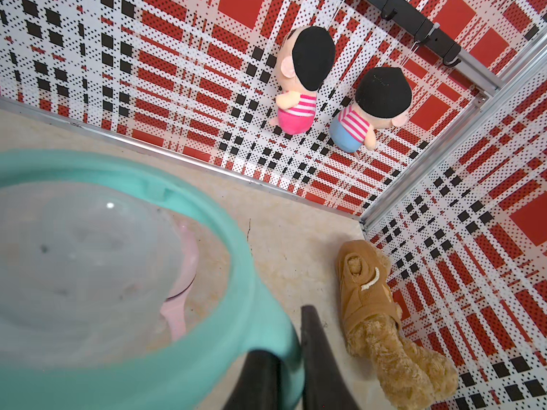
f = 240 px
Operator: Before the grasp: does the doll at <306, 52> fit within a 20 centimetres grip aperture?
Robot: Yes
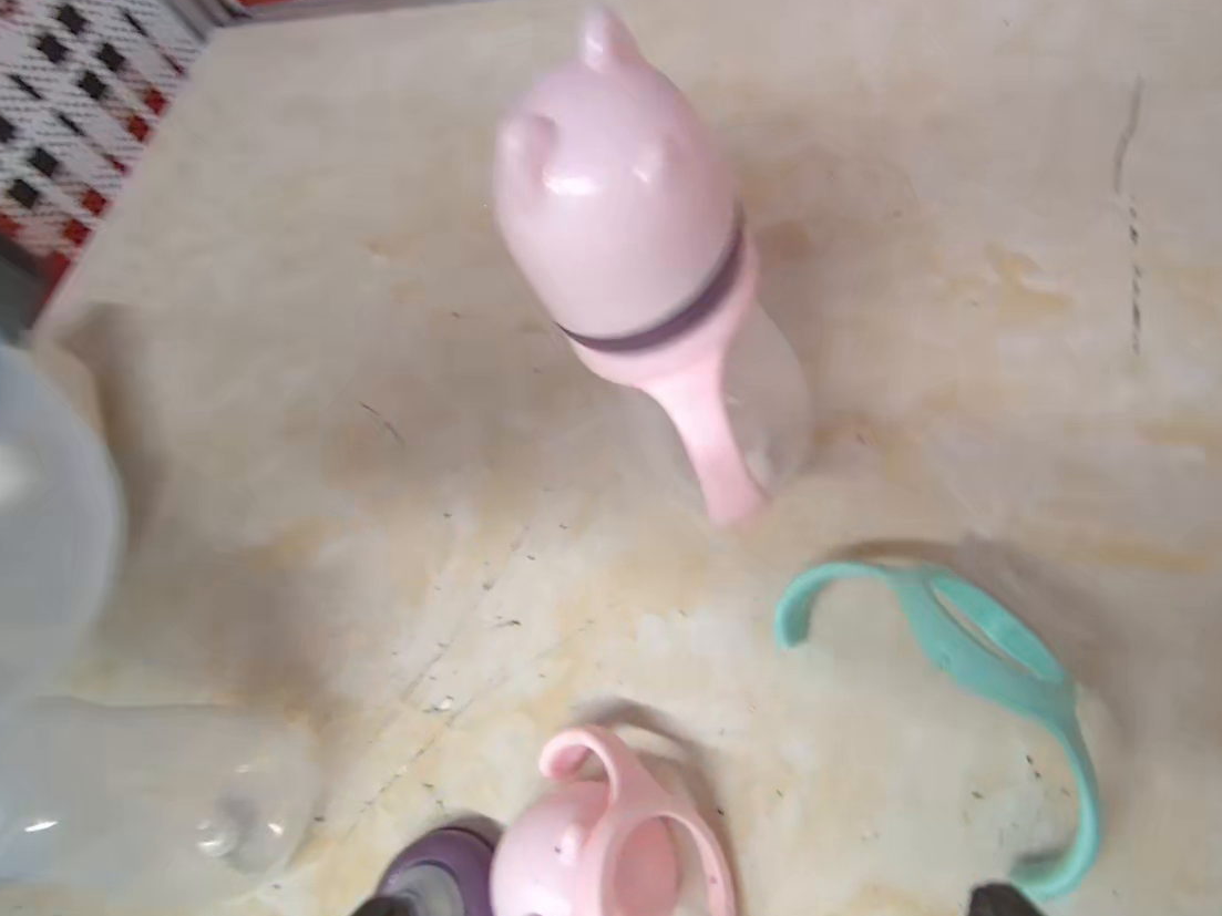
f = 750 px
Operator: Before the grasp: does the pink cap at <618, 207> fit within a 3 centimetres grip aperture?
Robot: No
